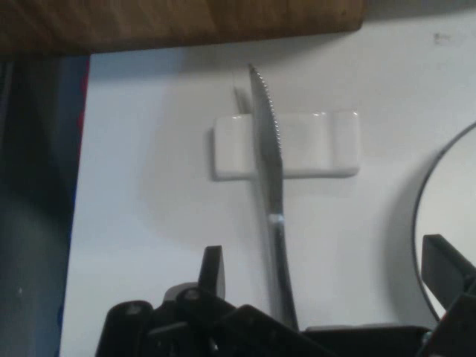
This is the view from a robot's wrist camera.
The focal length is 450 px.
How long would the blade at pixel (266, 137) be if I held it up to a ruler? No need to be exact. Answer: 10 cm
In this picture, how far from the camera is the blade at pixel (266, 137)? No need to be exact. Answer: 32 cm
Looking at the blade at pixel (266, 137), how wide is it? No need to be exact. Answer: 2 cm
